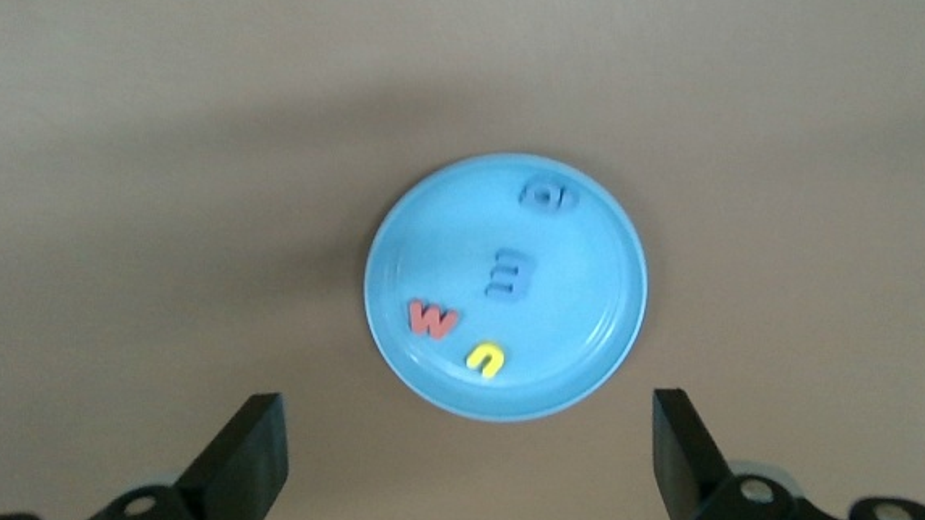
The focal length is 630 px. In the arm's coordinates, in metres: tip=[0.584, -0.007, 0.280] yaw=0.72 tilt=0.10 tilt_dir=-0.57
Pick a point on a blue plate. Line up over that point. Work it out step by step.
Blue plate: at (506, 278)
Going straight down, the gripper lands at: (481, 177)
Offset right in the image ~ 0.016 m
Offset up in the image ~ -0.076 m
Image right, in the arm's axes = (cos(yaw), sin(yaw)) = (cos(0.72), sin(0.72)) = (0.752, 0.659)
Image up, in the arm's axes = (-sin(yaw), cos(yaw)) = (-0.659, 0.752)
Move = offset right * image right + offset up * image up = 0.016 * (0.752, 0.659) + (-0.076) * (-0.659, 0.752) = (0.062, -0.047) m
Goal = tip + move = (0.584, -0.007) + (0.062, -0.047) = (0.646, -0.054) m
Distance to move = sqrt(0.062**2 + (-0.047)**2) = 0.078 m
Lined up to begin with (within 0.02 m)? 0.078 >= 0.02, so no
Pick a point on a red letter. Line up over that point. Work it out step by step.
Red letter: at (428, 318)
Going straight down, the gripper lands at: (481, 177)
Offset right in the image ~ -0.041 m
Offset up in the image ~ -0.105 m
Image right, in the arm's axes = (cos(yaw), sin(yaw)) = (cos(0.72), sin(0.72)) = (0.752, 0.659)
Image up, in the arm's axes = (-sin(yaw), cos(yaw)) = (-0.659, 0.752)
Move = offset right * image right + offset up * image up = -0.041 * (0.752, 0.659) + (-0.105) * (-0.659, 0.752) = (0.038, -0.106) m
Goal = tip + move = (0.584, -0.007) + (0.038, -0.106) = (0.622, -0.113) m
Distance to move = sqrt(0.038**2 + (-0.106)**2) = 0.113 m
Lined up to begin with (within 0.02 m)? 0.113 >= 0.02, so no
